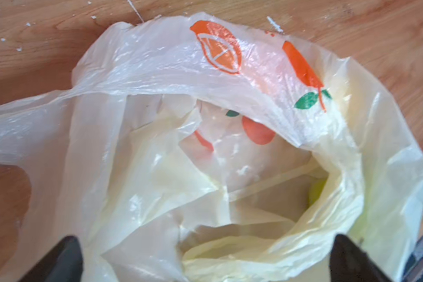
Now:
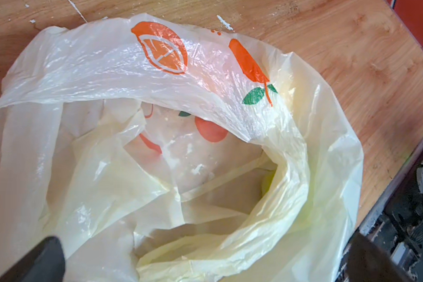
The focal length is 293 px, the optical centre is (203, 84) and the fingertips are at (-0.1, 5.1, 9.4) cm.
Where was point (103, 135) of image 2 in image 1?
[161, 129]
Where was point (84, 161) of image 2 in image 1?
[142, 152]
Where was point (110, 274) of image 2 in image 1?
[157, 264]
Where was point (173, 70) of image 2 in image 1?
[229, 70]
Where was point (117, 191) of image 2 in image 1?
[167, 184]
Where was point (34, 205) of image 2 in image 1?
[99, 189]
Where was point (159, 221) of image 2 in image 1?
[205, 218]
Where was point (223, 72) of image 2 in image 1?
[276, 74]
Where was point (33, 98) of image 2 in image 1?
[103, 89]
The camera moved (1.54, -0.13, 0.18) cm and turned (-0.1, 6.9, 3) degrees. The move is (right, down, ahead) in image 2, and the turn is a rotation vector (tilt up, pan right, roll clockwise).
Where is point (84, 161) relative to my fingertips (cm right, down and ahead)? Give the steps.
In image 1: (142, 152)
Lens distortion: small
Without the rotation = (142, 152) rotated by (0.1, -6.9, -3) degrees = (108, 158)
Disparity in x = 108 - 84 = 24 px
Pixels from centre = 108 - 203 = -95 px
Depth = (focal length * move right - pixels from centre * move ahead) / disparity = (293 * 1.54 - (-95) * 0.18) / 24 = (451.22 - (-17.1)) / 24 = 468.32 / 24 = 19.5 cm
Right of the camera ~ -8.0 cm
Down from the camera ~ 4.8 cm
Offset = (right, down, depth) - fingertips = (-8.0, 4.8, 19.5) - (-0.1, 5.1, 9.4) = (-7.9, -0.3, 10.1) cm
Between the fingers? no
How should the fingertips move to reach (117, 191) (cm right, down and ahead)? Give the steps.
In image 1: (167, 184)
Lens distortion: small
Without the rotation = (167, 184) rotated by (0.1, -6.9, -3) degrees = (136, 188)
Disparity in x = 136 - 117 = 19 px
Pixels from centre = 136 - 203 = -67 px
Depth = (focal length * move right - pixels from centre * move ahead) / disparity = (293 * 1.54 - (-67) * 0.18) / 19 = (451.22 - (-12.06)) / 19 = 463.28 / 19 = 24.4 cm
Right of the camera ~ -7.2 cm
Down from the camera ~ 8.4 cm
Offset = (right, down, depth) - fingertips = (-7.2, 8.4, 24.4) - (-0.1, 5.1, 9.4) = (-7.1, 3.3, 15.0) cm
Between the fingers? no
